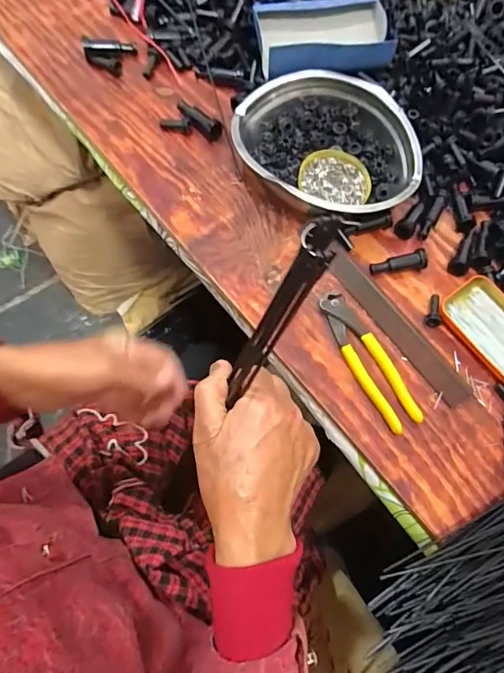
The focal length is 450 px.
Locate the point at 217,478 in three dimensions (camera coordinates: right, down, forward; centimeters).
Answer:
(-2.0, 9.1, 28.2)

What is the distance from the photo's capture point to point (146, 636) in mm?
397

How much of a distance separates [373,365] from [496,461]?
0.163m

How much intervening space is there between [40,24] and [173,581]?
735 millimetres

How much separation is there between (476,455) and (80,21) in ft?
2.520

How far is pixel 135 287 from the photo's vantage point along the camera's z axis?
1.300 metres

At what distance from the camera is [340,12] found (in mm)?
607

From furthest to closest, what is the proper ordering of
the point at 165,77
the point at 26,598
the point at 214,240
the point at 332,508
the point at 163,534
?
the point at 332,508
the point at 165,77
the point at 214,240
the point at 163,534
the point at 26,598

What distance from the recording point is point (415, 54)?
58.1cm

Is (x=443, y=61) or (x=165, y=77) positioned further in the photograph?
(x=165, y=77)

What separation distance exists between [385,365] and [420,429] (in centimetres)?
7.5

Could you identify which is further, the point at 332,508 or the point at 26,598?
the point at 332,508

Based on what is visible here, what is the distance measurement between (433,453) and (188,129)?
488 millimetres

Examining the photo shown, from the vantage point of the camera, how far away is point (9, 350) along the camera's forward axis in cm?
38.2

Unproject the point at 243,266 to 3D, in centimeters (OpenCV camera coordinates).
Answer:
(-0.6, -7.8, 52.2)

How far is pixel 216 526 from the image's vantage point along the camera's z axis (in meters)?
0.277

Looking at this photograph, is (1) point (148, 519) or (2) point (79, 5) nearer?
(1) point (148, 519)

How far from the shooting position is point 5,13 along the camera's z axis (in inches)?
26.66

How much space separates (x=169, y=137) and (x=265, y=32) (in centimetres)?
18.7

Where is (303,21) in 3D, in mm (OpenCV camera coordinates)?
(73, -411, 610)

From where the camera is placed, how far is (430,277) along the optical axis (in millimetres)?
522

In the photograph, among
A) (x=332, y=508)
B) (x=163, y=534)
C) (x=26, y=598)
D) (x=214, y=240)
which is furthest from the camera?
(x=332, y=508)

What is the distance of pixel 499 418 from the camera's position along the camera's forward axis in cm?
44.7
